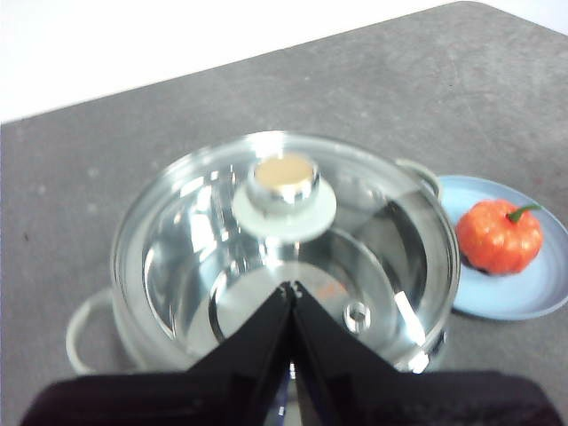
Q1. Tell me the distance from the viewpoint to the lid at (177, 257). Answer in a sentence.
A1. The estimated depth of the lid at (177, 257) from the camera is 34 cm.

